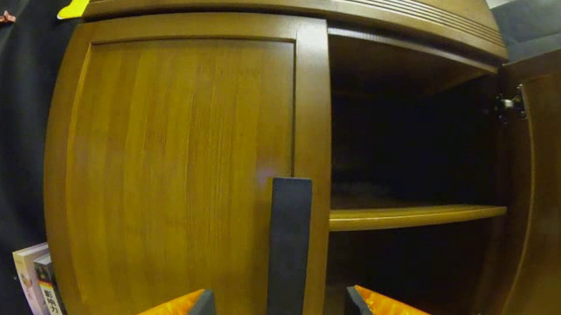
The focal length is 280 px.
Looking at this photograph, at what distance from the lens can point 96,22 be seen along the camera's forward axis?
0.219 metres

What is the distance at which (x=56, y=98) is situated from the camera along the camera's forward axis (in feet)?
0.678

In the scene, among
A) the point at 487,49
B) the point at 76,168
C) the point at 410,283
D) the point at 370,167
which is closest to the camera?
the point at 76,168

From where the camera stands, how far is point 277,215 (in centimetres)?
20.8

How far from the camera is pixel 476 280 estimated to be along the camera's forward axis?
0.310m

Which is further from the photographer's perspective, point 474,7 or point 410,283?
point 410,283

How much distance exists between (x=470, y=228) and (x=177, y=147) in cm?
43.4

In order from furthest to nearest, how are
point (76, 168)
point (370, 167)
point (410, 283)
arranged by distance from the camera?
1. point (370, 167)
2. point (410, 283)
3. point (76, 168)

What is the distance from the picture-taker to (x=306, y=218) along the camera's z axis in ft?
0.687

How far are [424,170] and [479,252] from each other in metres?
0.238

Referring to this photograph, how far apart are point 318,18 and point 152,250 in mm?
309

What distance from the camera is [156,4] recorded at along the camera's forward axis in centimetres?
23.1

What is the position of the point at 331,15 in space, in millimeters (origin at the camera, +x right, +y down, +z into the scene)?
(54, -172, 256)

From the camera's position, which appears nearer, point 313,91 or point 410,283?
point 313,91

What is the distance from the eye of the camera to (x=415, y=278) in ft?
1.561

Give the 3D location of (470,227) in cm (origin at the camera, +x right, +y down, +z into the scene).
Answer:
(30.3, 12.5, 35.4)

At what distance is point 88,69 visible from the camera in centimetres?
21.9

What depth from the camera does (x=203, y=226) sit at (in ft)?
0.753

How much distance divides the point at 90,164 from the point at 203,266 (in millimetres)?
151

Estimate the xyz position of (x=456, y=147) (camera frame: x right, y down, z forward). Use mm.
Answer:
(306, -22, 416)

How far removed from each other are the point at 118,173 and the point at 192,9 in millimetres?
201

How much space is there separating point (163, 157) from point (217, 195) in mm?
62

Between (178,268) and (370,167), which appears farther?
(370,167)
